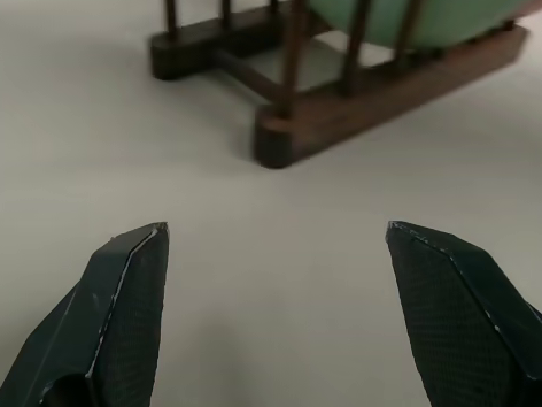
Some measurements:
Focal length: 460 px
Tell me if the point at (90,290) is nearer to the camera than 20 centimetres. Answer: yes
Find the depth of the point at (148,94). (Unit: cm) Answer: 23.5
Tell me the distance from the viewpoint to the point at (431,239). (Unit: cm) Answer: 8.8
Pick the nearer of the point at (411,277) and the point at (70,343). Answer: point at (70,343)
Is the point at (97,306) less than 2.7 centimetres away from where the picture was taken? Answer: no
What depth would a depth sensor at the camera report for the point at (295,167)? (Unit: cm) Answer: 20.3
